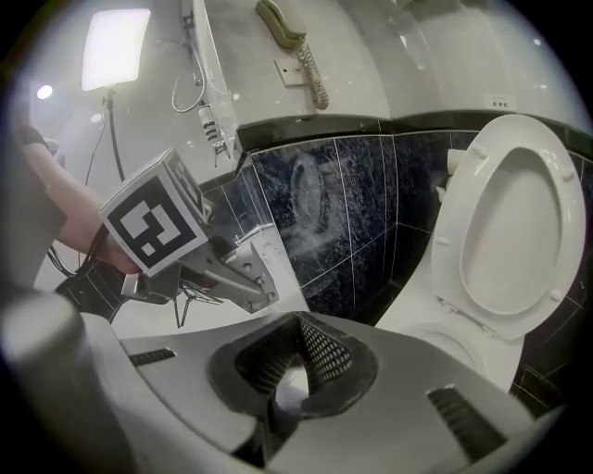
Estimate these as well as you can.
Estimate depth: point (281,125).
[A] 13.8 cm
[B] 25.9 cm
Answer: B
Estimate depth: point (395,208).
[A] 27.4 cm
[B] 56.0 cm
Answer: B
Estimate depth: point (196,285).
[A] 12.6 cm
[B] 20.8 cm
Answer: A
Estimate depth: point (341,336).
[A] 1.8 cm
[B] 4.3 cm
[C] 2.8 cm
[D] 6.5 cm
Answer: D
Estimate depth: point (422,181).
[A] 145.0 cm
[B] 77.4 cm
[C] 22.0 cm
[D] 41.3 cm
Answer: D
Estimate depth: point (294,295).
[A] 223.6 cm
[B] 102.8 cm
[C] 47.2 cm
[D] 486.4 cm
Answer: C
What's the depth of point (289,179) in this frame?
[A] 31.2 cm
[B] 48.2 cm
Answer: A
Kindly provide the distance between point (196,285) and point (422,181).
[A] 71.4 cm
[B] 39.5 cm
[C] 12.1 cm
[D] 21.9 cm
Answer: A
